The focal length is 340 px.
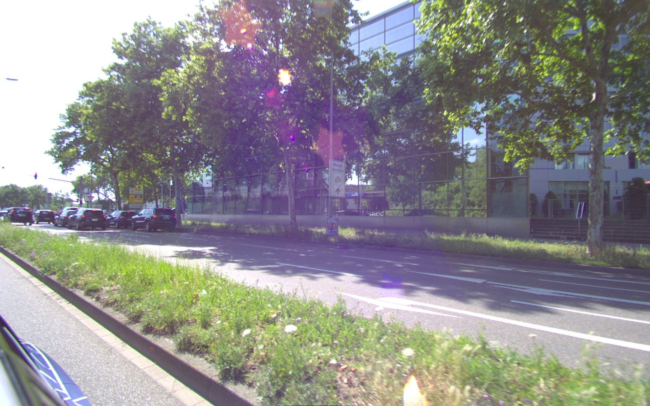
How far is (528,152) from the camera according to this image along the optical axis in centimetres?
1520

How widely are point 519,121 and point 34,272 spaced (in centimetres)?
1726

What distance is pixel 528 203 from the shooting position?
20.2 meters

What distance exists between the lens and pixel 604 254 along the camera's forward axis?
10.9m

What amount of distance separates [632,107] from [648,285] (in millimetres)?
8169

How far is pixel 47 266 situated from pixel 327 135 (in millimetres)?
15361

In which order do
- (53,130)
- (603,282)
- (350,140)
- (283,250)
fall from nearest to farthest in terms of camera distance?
1. (603,282)
2. (283,250)
3. (350,140)
4. (53,130)

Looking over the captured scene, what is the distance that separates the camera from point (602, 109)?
1088 centimetres

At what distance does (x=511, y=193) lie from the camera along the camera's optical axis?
20.8m

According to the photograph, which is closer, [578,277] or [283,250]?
[578,277]

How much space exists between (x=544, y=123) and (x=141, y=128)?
2596 cm

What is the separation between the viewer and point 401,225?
2568 centimetres

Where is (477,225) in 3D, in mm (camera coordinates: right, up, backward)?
(10274, -1478, -21986)

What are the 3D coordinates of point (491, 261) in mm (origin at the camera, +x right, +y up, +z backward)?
(5761, -1957, -11370)

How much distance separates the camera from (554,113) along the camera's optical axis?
11591 millimetres

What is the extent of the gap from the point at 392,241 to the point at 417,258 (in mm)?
4167

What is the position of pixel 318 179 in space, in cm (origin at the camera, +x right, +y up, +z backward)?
(-12, 240, -3797)

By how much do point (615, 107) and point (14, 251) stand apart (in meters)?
20.4

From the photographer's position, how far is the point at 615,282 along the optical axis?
25.5 ft

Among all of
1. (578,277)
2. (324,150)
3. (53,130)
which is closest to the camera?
(578,277)

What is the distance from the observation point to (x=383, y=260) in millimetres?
11286

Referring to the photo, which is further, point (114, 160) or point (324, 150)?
point (114, 160)

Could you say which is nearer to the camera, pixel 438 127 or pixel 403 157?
pixel 438 127
